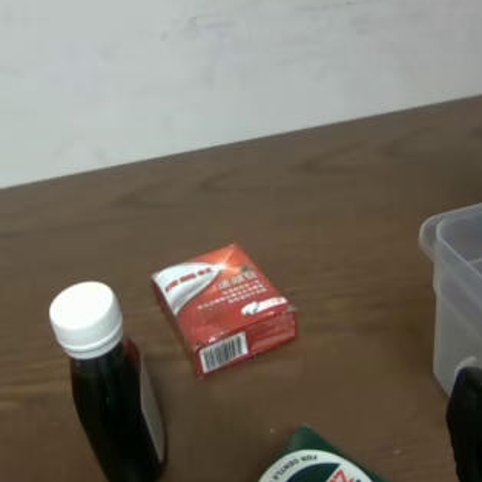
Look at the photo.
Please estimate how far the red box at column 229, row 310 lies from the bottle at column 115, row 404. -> 10.7 cm
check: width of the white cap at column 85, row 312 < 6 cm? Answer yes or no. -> yes
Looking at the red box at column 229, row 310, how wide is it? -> 6.9 cm
